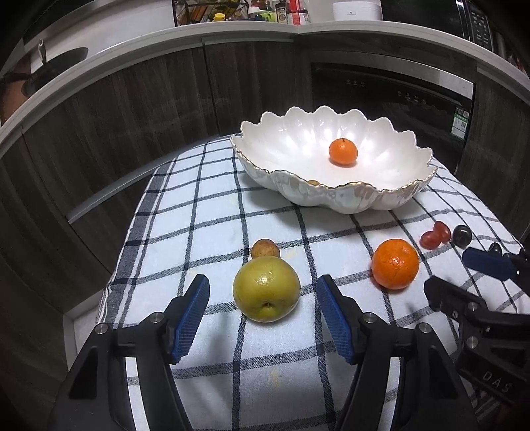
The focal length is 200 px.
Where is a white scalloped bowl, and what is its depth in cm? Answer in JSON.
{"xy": [282, 153], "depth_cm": 32.6}
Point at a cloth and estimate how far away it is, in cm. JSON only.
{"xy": [245, 374], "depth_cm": 11.4}
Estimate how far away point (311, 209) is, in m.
0.234
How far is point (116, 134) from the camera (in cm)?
41.6
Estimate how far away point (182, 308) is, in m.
0.083
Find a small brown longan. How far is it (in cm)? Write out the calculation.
Location: (264, 247)
Edge pixels: (251, 248), (278, 247)
Size in pixels = √((278 − 251)² + (248 − 247)²) = 27 px
Real size ≈ 2.3 cm
Depth = focal length × real size / size in pixels = 200 × 2.3 / 27 = 17.0 cm
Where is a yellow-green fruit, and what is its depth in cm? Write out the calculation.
Location: (265, 283)
Edge pixels: (239, 308), (293, 269)
Size in pixels = √((293 − 239)² + (308 − 269)²) = 67 px
Real size ≈ 4.5 cm
Depth = focal length × real size / size in pixels = 200 × 4.5 / 67 = 13.4 cm
